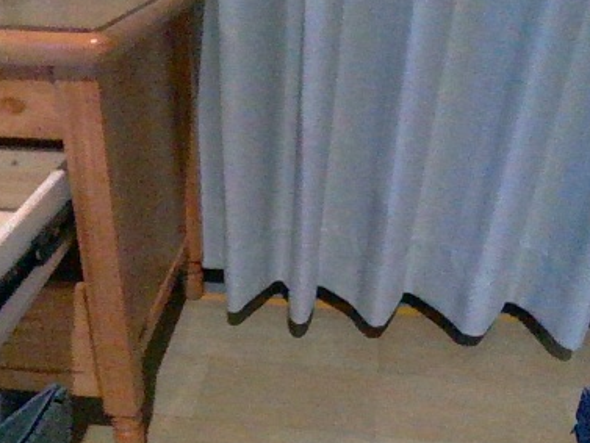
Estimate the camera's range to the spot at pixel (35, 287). That's 50.2cm.
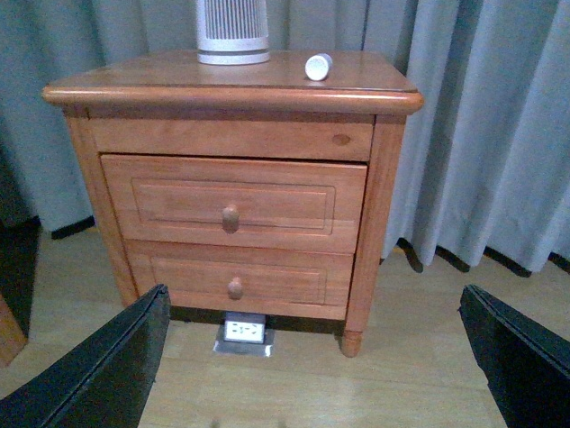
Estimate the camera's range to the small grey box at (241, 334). That's 72.4cm.
